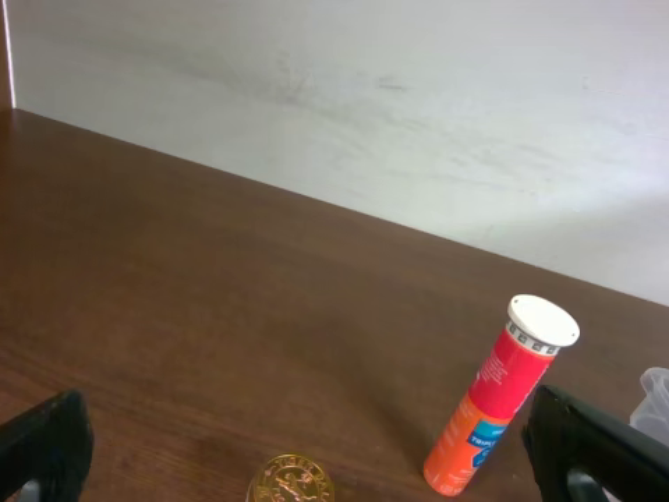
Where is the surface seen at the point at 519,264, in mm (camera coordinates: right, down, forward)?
(247, 18, 617)

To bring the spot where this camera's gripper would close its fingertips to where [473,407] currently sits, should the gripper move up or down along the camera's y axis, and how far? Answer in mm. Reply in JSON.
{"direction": "down", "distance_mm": 49}

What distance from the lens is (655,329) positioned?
1.811 ft

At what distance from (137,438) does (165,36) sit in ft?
1.662

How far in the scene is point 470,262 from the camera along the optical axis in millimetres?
583

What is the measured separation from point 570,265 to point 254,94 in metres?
0.477

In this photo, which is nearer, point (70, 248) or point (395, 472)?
point (395, 472)

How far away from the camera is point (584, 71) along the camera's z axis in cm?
51.5

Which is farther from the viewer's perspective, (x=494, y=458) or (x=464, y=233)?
(x=464, y=233)

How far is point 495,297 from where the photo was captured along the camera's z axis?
0.520 metres

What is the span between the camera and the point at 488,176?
0.583 metres

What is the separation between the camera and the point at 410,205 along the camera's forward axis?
61.7cm

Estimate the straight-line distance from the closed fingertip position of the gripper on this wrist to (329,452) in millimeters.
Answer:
214

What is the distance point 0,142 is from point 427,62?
535mm

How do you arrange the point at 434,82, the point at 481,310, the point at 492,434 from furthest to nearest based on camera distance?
the point at 434,82
the point at 481,310
the point at 492,434

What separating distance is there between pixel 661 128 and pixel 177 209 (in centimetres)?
56.0

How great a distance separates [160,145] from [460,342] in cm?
48.4

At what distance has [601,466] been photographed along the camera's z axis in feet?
0.243

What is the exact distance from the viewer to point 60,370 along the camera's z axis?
28.8cm

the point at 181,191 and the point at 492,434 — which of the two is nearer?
the point at 492,434

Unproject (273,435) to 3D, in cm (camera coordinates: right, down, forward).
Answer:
(-3.9, 11.8, 28.7)

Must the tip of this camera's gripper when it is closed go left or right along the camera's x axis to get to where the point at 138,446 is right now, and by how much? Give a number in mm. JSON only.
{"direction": "left", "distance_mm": 109}

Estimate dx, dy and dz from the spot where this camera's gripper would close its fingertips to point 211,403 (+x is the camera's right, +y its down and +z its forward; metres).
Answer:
(-0.077, 0.067, 0.201)

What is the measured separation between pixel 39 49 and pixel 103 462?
1.995 ft

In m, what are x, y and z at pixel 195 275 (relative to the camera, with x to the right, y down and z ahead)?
(-0.129, 0.023, 0.414)

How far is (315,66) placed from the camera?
558 mm

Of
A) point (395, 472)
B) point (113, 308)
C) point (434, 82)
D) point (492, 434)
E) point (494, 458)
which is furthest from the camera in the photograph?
point (434, 82)
